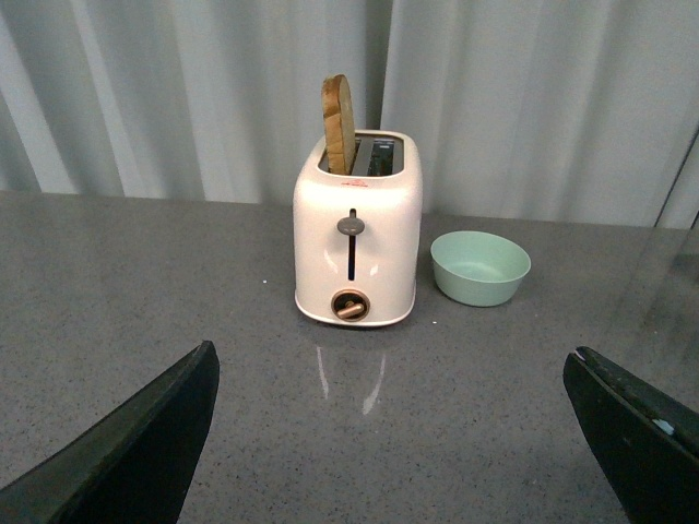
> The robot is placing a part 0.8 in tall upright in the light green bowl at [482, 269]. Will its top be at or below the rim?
Yes
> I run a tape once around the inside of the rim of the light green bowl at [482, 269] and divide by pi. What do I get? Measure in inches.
~4.5 in
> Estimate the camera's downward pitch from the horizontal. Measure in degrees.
~31°
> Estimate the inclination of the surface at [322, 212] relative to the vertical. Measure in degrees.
~11°
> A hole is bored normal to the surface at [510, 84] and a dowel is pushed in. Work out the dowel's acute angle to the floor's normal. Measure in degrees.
~87°
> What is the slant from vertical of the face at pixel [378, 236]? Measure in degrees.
~1°
